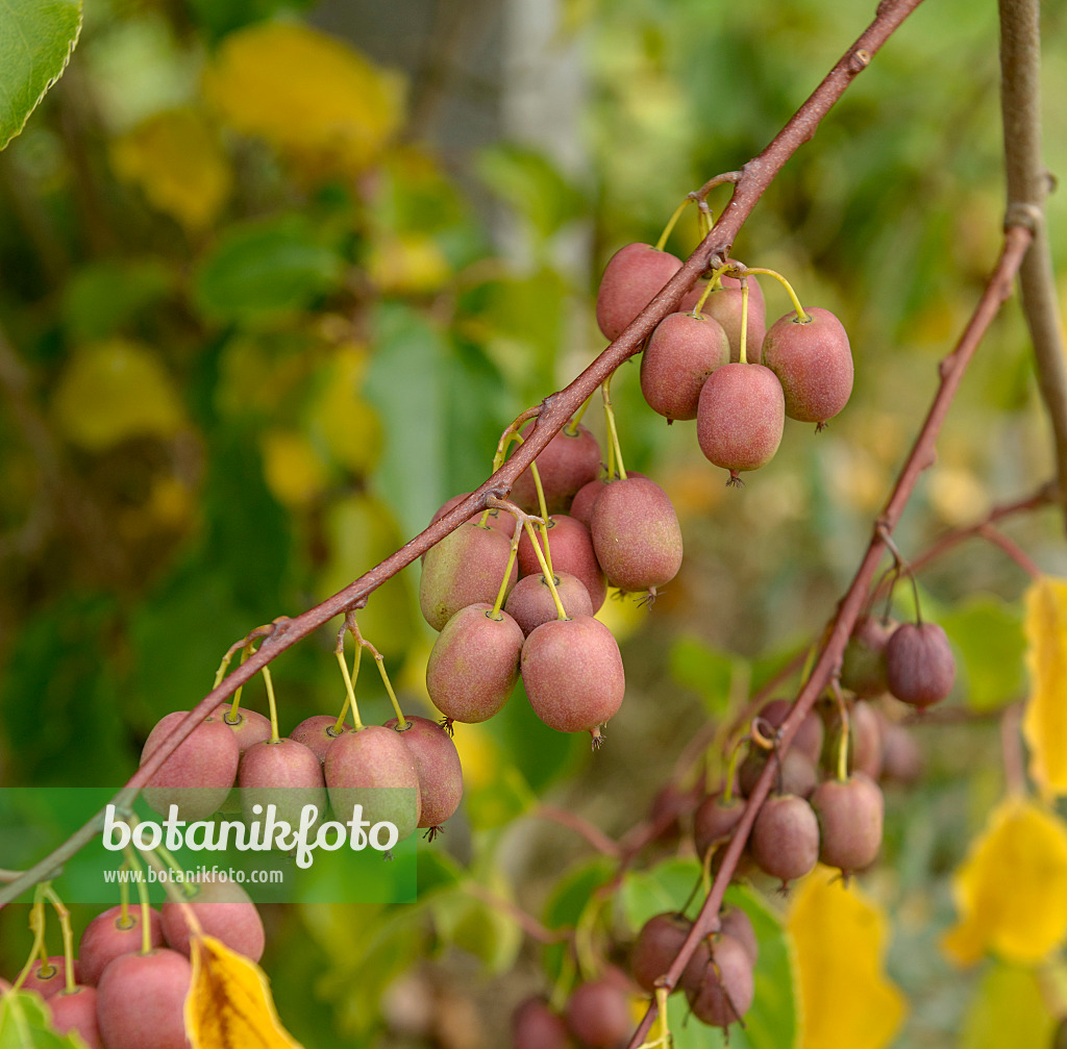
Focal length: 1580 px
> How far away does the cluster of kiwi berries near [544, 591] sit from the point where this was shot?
33.4 centimeters.
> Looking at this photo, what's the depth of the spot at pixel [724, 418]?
33.1 centimeters.
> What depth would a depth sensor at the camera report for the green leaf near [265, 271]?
64.1 centimeters.
